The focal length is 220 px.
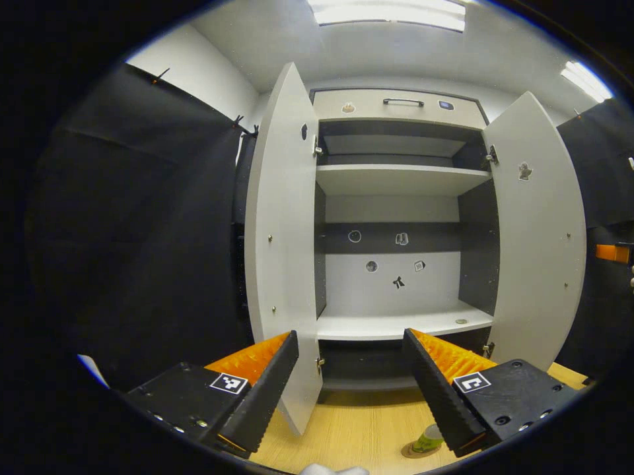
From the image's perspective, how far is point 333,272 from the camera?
69.1 cm

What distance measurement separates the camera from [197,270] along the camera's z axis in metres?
0.818

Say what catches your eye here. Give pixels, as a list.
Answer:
- bottle (429, 437)

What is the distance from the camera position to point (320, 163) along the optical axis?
1.711 feet

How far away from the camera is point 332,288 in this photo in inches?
27.09

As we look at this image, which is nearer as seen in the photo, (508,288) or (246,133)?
(508,288)

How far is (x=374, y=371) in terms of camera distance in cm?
48.2

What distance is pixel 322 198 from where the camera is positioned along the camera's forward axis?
0.649 metres

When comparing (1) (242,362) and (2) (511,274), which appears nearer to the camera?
(1) (242,362)

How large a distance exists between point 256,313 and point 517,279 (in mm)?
492

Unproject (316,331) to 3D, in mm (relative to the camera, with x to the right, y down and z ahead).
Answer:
(-8, 240, 434)

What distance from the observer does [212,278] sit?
90.0 cm

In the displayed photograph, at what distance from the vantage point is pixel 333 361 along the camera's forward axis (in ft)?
1.825

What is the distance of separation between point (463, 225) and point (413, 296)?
0.332 m

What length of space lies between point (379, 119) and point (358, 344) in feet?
2.687

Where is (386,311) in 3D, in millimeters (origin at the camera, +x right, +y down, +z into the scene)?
(211, 262, 595)

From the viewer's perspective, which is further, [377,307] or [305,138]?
[377,307]

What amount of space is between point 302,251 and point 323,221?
0.318 metres
